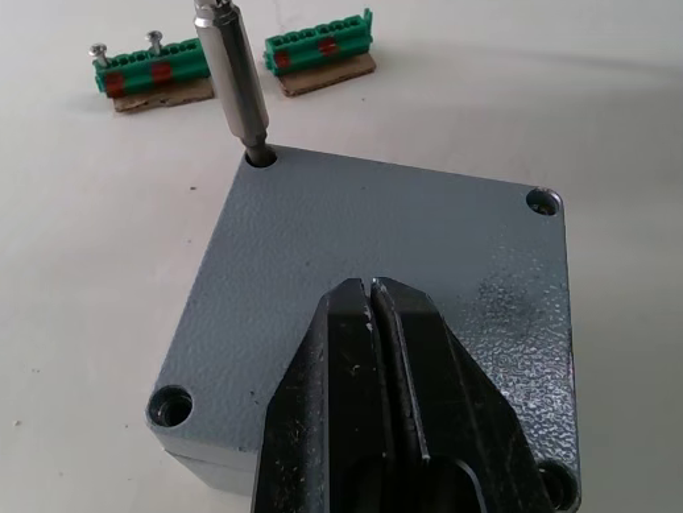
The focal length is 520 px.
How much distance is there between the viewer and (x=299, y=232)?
115mm

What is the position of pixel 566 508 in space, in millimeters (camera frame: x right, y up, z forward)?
(37, -42, 86)

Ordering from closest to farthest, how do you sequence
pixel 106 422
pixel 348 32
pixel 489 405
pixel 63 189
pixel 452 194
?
pixel 489 405
pixel 452 194
pixel 106 422
pixel 63 189
pixel 348 32

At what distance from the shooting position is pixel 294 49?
215 mm

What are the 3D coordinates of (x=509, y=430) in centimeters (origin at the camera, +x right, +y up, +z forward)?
(2.1, -2.2, 6.5)

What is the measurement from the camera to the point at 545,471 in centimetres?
9.1

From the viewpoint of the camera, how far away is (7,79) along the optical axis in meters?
0.220

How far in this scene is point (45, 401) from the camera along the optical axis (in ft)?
0.483

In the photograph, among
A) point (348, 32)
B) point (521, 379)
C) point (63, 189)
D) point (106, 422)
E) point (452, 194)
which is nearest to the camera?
point (521, 379)

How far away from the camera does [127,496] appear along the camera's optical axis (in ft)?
0.444

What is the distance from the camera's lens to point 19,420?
0.144 m

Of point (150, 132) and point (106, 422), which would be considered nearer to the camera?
point (106, 422)

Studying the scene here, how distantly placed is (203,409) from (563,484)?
64 millimetres

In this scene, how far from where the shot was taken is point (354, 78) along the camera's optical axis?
0.753 feet

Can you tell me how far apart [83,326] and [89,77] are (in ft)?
0.402

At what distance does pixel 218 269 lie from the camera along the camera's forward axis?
10.9cm

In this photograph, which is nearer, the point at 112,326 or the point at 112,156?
the point at 112,326

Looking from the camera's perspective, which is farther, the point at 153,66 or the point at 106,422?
the point at 153,66

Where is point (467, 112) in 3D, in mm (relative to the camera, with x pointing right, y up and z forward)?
(53, 61, 222)

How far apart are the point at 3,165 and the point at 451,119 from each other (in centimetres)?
18.0

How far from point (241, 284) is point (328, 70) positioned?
0.484 ft

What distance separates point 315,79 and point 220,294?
14.4cm

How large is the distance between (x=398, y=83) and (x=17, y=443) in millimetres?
194
